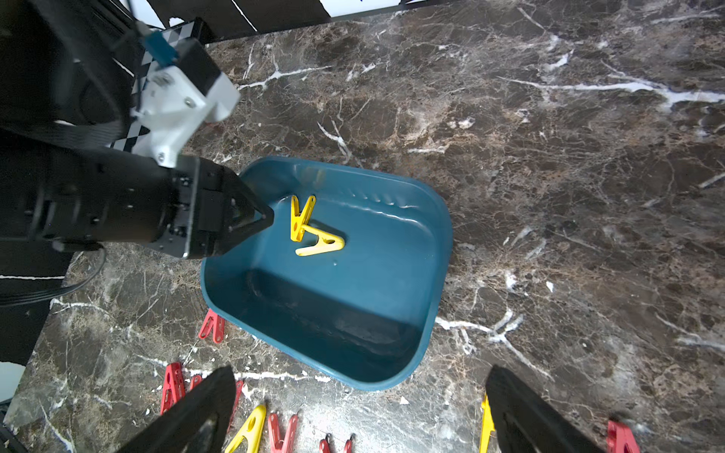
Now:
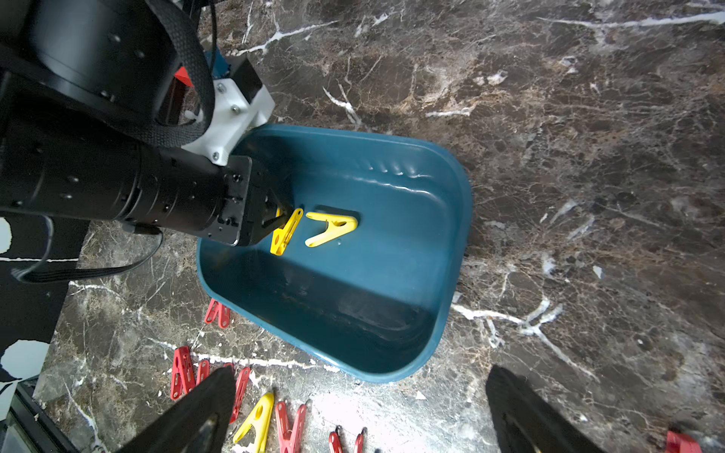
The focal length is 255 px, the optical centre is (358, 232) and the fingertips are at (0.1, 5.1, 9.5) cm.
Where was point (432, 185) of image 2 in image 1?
[417, 214]
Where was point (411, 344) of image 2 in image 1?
[400, 356]
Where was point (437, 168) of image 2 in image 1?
[417, 198]
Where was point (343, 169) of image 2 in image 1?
[339, 197]
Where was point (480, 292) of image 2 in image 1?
[455, 305]
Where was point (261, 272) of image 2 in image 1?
[257, 289]
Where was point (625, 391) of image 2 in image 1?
[574, 388]
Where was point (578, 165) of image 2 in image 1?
[532, 197]
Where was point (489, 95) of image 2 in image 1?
[460, 137]
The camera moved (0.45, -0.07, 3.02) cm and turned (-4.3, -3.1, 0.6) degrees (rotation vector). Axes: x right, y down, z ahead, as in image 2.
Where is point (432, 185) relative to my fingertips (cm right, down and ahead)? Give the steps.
Same point in image 1: (417, 214)
Lens distortion: small
With the camera's turn undone = (417, 214) rotated by (4.3, 3.1, -0.6) degrees = (432, 194)
Shift in y = 194 − 185 = 9 px, too small to triangulate
Estimated depth ≈ 23.3 cm
Right of the camera ≈ 6.7 cm
Down from the camera ≈ -4.0 cm
From the fingertips = (right, down, depth) − fingertips = (6.7, -4.0, 23.3) − (0.1, 5.1, 9.5) = (6.6, -9.1, 13.8) cm
Between the fingers? no
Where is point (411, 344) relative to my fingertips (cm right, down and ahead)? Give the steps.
Same point in image 1: (400, 356)
Lens distortion: small, but non-square pixels can throw off triangulation
Estimated depth ≈ 21.8 cm
Right of the camera ≈ 4.5 cm
Down from the camera ≈ 8.9 cm
From the fingertips = (right, down, depth) − fingertips = (4.5, 8.9, 21.8) − (0.1, 5.1, 9.5) = (4.4, 3.8, 12.3) cm
Between the fingers? no
